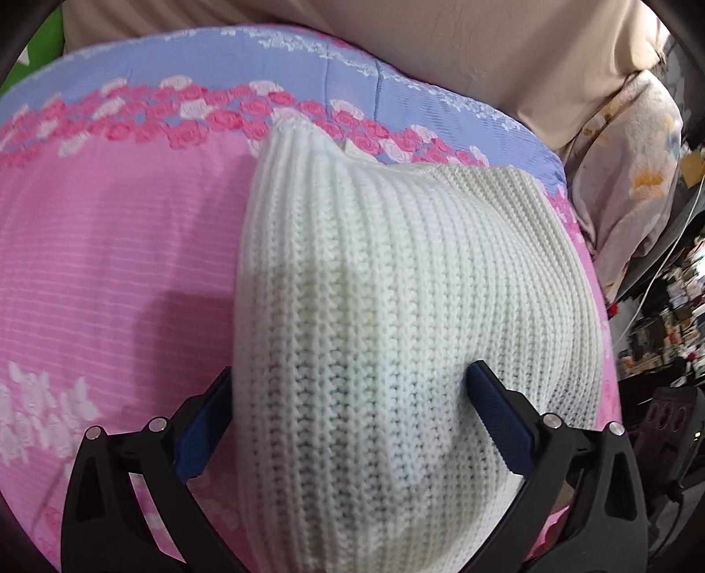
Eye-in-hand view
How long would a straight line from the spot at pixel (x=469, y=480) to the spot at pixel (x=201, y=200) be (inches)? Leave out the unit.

7.9

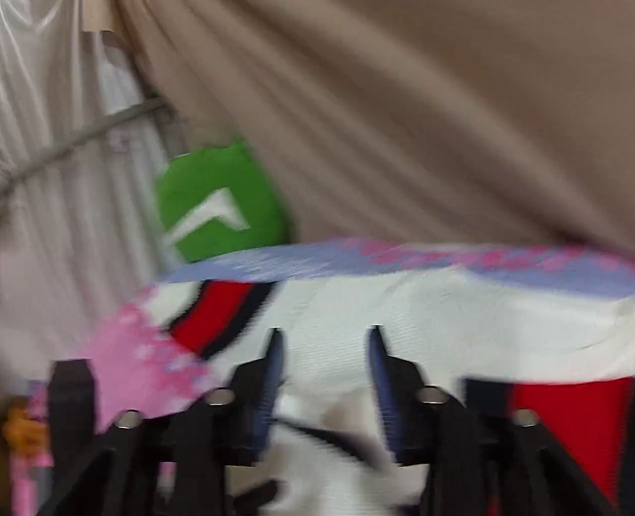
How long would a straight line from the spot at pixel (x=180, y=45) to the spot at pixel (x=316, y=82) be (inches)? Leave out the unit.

11.8

